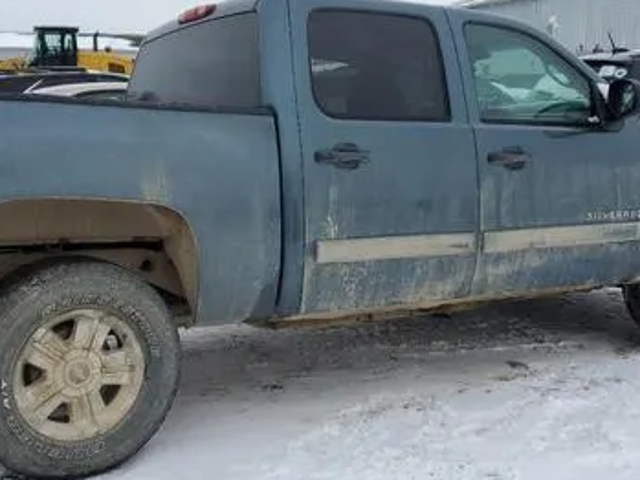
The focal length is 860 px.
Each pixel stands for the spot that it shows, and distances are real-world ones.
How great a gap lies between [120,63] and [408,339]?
23.5 meters

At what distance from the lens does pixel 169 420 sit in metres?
3.91

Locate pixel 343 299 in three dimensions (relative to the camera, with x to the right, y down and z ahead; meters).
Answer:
(0.10, 0.26, 3.78)

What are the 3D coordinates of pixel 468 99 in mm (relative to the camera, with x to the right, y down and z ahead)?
(696, -661, 4135)

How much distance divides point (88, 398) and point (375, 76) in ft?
6.18

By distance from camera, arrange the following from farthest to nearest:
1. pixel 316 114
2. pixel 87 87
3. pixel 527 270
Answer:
pixel 87 87 > pixel 527 270 > pixel 316 114

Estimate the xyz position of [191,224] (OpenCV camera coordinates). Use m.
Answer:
(-0.50, -0.06, 3.33)

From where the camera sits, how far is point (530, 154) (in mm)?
4236

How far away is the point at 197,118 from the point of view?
3.36m

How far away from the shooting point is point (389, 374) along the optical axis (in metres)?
4.58

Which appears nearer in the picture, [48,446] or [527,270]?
[48,446]

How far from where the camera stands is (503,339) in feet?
17.3

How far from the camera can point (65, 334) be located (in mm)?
3221

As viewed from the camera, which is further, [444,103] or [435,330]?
[435,330]

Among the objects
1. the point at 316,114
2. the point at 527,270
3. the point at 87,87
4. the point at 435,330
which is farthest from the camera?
the point at 87,87

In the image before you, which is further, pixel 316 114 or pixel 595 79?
pixel 595 79

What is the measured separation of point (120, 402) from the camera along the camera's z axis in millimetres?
3286

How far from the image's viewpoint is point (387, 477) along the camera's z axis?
3.30 metres

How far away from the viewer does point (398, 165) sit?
381 cm

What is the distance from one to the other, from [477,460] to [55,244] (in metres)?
1.90

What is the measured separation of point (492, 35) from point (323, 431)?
2.12 meters

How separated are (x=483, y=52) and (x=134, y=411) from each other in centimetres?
241

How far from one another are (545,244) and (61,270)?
7.73 ft
